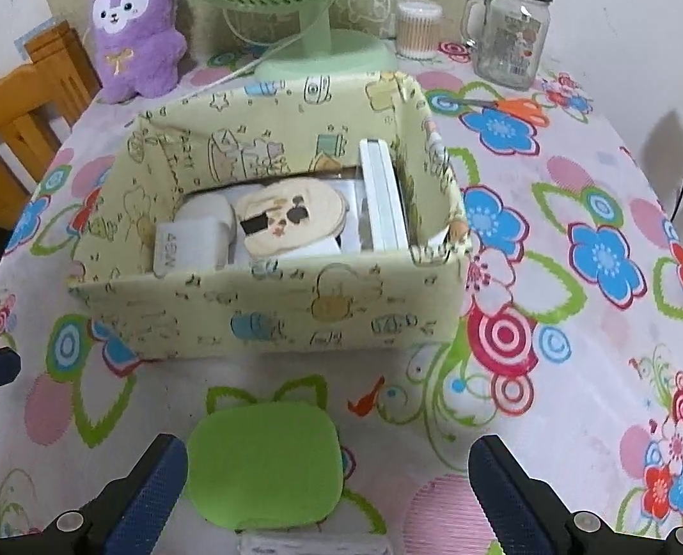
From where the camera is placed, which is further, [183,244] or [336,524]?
[183,244]

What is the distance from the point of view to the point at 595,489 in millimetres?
186

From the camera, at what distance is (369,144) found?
27.5 cm

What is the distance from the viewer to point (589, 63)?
19.89 inches

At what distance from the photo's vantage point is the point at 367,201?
24.9 cm

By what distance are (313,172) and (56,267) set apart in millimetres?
255

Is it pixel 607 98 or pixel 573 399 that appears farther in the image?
pixel 607 98

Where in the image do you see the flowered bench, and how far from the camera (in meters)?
(618, 344), 0.239 meters

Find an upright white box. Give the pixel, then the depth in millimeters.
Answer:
(382, 197), 246 millimeters

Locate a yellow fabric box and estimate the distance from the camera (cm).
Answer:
(266,305), 18.3 cm

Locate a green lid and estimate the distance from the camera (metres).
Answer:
(266,469), 0.201 metres

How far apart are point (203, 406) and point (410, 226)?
178 mm

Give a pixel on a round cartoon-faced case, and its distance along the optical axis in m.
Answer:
(292, 216), 0.278 m

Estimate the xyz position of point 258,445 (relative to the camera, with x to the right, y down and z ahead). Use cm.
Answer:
(-4.8, 9.6, 20.8)

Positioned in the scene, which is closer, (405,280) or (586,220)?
(405,280)

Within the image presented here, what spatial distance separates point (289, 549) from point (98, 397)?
0.566 feet

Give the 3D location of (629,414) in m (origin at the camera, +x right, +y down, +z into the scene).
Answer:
(0.205, 0.087, 0.210)

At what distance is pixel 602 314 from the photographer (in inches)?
9.97

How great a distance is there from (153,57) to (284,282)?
0.437m

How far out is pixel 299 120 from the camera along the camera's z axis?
0.266 m

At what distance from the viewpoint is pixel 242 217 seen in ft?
0.929

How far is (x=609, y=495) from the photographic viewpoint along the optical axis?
182 mm
